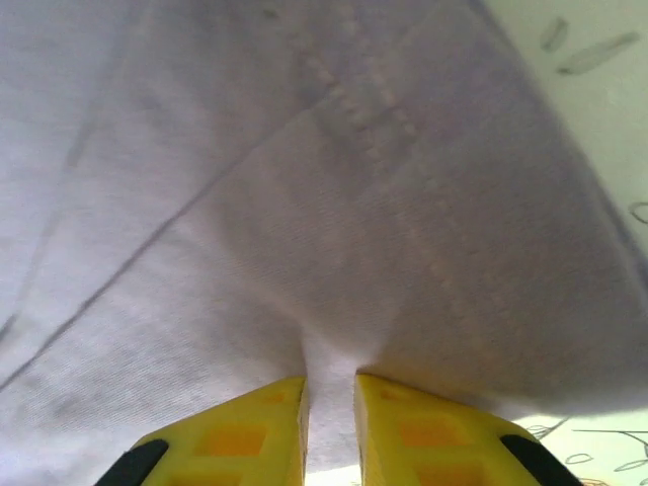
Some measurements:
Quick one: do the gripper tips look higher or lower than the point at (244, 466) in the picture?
Higher
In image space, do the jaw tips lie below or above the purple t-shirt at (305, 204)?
Below
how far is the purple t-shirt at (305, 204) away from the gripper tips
Roughly 47 mm
